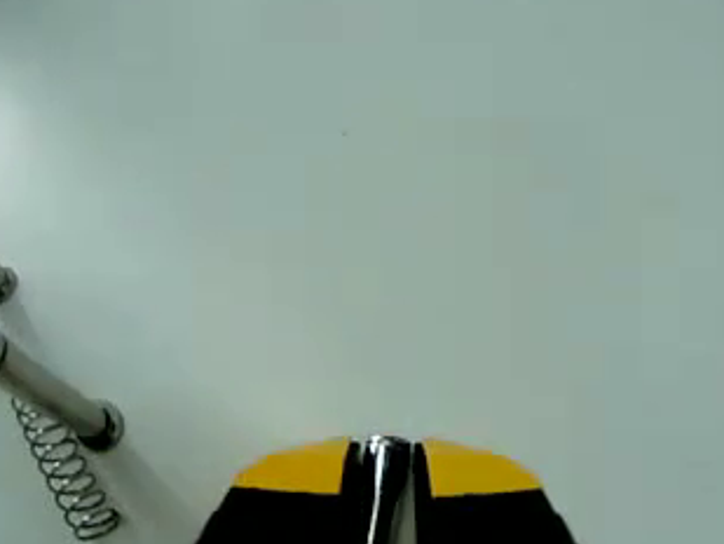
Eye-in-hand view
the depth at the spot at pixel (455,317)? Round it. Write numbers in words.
Fifteen centimetres

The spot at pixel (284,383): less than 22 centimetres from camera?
Yes

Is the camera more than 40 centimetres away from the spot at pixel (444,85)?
No

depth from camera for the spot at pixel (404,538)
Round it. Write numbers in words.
Eleven centimetres

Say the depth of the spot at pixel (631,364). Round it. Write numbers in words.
Fourteen centimetres

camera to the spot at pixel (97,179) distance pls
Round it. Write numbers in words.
Nineteen centimetres

